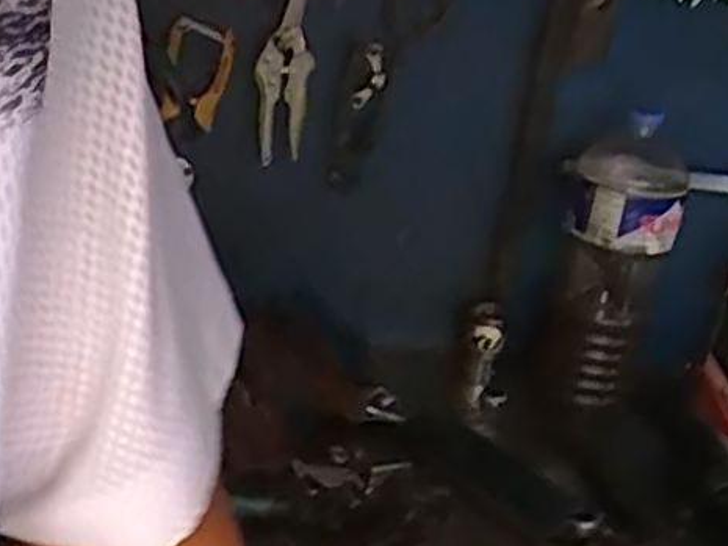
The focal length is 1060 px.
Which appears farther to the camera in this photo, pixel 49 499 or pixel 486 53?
pixel 486 53

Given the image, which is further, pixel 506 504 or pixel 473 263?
pixel 473 263

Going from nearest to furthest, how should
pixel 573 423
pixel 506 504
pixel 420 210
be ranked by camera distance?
pixel 506 504 → pixel 573 423 → pixel 420 210

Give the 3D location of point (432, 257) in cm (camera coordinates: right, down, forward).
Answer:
(7.5, -1.7, 115.8)

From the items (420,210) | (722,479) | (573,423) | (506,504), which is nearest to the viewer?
(506,504)

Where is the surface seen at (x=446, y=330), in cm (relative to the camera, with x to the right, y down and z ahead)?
(8.7, 6.1, 111.6)

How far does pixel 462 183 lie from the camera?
1138 mm

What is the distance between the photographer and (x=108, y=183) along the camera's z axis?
27.9cm

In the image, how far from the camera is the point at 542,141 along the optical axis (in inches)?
41.61

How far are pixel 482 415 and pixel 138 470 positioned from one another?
80.9 centimetres

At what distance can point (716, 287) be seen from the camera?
1.124m

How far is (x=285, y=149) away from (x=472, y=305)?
0.890ft

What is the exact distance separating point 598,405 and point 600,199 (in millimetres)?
259

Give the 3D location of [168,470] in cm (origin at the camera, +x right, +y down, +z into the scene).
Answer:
(-5.7, 5.8, 30.6)

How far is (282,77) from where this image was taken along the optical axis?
3.148 ft

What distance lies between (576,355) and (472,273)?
143mm

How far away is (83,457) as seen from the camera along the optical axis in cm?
29.8

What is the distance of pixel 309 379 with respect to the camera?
982 millimetres

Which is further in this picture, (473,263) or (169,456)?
(473,263)

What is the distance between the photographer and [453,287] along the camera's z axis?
3.740ft

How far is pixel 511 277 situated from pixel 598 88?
0.685 ft

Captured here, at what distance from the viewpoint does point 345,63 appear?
37.55 inches

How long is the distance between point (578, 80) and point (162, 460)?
863 millimetres
